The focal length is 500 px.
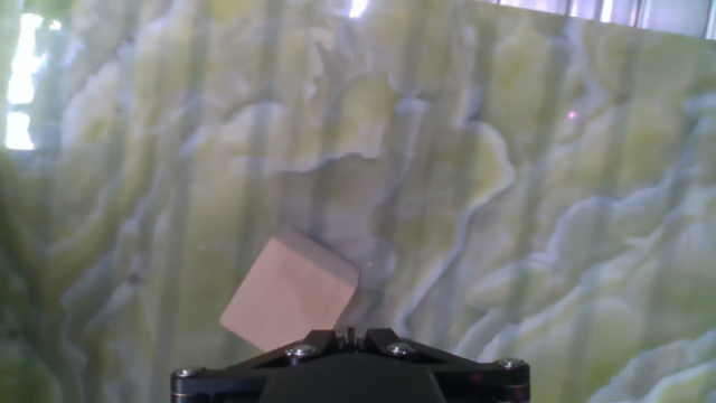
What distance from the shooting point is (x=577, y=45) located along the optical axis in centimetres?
28.1

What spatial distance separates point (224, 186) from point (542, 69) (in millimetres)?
191

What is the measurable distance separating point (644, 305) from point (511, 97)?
0.140 metres

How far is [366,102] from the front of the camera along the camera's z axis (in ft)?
0.941

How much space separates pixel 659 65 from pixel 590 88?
40 mm

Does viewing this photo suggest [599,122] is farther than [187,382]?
Yes

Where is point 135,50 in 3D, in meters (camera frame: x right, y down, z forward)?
(-0.128, -0.083, 0.288)

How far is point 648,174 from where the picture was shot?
284 mm

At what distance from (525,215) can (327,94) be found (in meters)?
0.132

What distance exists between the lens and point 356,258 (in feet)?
0.963

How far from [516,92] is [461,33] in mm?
45

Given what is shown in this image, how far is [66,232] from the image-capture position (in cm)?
29.7

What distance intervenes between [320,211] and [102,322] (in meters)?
0.146

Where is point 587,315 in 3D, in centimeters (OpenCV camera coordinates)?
(13.0, 6.8, 29.1)

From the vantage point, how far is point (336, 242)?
0.293 m

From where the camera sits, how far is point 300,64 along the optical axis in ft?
0.940

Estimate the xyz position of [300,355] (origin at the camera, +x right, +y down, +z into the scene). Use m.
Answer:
(-0.016, 0.041, 0.130)

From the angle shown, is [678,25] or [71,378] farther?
[71,378]

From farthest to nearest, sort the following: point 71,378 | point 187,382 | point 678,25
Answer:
point 71,378 > point 678,25 > point 187,382

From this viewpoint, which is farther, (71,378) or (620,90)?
(71,378)

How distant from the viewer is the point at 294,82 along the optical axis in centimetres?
28.7

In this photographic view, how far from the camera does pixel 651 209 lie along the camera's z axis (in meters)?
0.286

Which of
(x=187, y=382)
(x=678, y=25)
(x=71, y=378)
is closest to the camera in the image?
(x=187, y=382)
